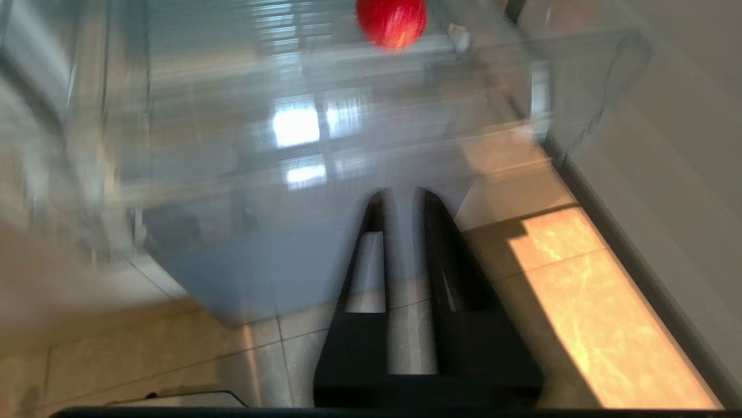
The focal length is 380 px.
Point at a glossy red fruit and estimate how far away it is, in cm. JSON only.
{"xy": [392, 19], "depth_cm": 42.6}
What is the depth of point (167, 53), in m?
0.452
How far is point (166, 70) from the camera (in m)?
0.452
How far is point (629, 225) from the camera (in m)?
0.375
